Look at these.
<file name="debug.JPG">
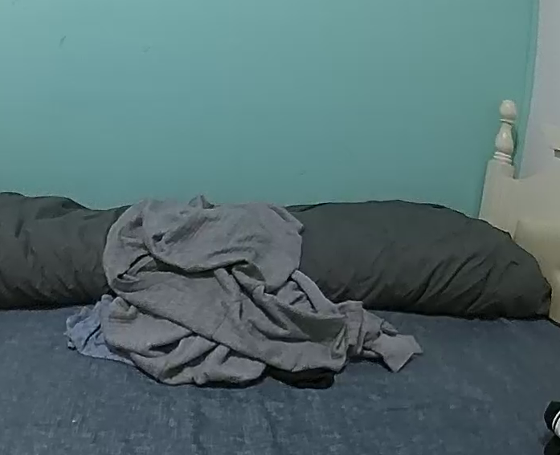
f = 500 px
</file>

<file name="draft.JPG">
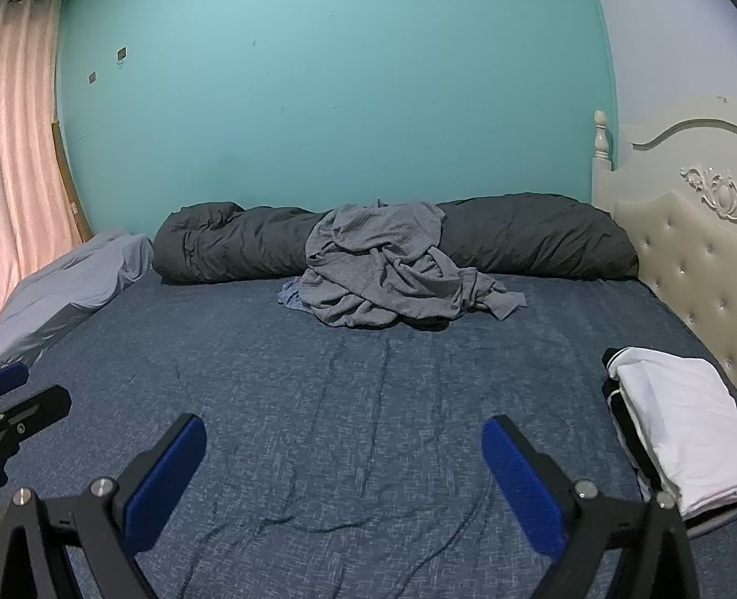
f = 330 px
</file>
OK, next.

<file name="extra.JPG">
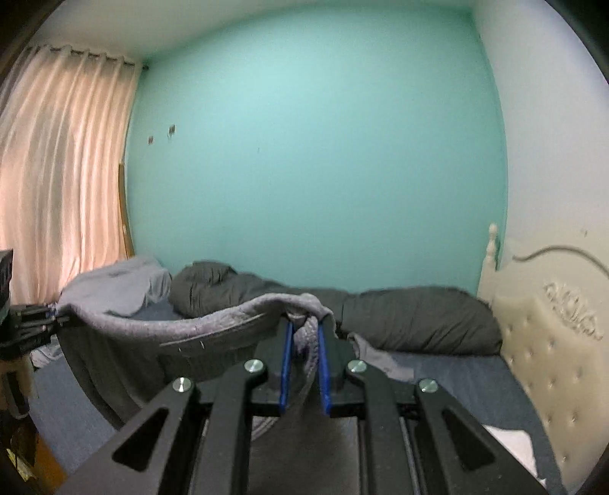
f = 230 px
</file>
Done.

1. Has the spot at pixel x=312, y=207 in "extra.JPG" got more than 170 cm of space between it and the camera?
no
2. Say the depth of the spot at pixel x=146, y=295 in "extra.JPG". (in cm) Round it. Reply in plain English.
The spot at pixel x=146, y=295 in "extra.JPG" sits about 125 cm away.
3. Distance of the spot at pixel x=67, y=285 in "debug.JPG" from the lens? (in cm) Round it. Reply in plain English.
It's 93 cm away.
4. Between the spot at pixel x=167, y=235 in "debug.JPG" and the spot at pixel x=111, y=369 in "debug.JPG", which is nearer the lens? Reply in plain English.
That would be the spot at pixel x=111, y=369 in "debug.JPG".
